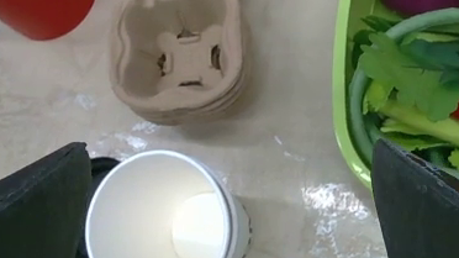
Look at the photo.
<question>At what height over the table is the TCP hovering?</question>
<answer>~25.4 cm</answer>
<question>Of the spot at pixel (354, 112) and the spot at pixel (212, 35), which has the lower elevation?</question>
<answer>the spot at pixel (212, 35)</answer>
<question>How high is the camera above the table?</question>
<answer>~39.6 cm</answer>
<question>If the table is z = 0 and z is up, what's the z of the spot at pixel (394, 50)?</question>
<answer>~9.3 cm</answer>
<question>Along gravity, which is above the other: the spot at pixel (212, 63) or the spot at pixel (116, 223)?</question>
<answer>the spot at pixel (116, 223)</answer>
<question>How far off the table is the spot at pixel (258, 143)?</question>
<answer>~0.0 cm</answer>
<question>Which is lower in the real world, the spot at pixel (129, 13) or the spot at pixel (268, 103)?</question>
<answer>the spot at pixel (268, 103)</answer>
